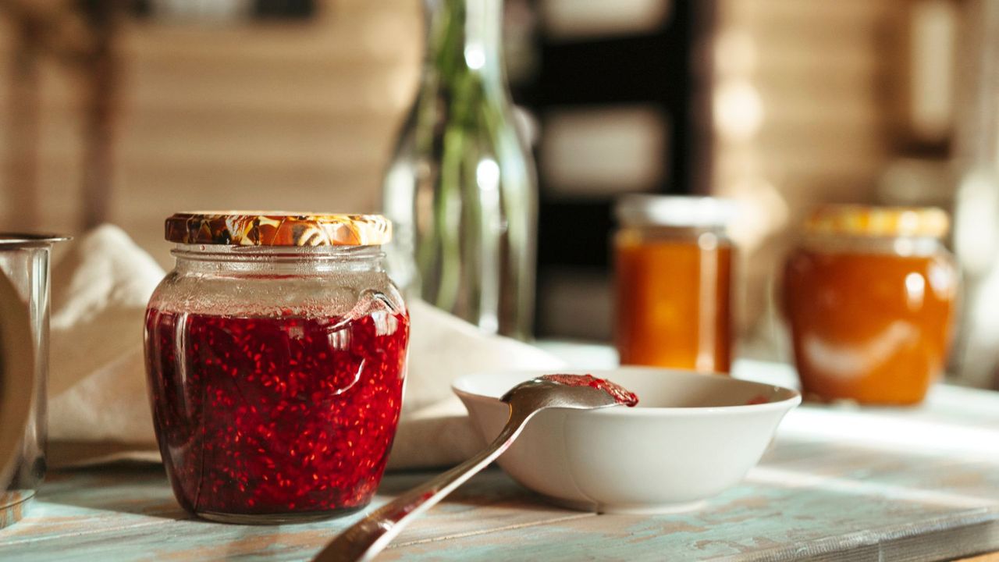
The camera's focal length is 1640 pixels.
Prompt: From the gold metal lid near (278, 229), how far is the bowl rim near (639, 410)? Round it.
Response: 15 cm

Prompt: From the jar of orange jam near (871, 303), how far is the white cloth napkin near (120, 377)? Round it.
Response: 42 cm

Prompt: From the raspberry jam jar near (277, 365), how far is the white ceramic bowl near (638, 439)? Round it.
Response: 14 cm

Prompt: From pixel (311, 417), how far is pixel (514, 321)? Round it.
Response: 39 cm

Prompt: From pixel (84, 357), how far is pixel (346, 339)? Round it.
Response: 17 cm

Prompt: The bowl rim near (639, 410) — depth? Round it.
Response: 62 cm

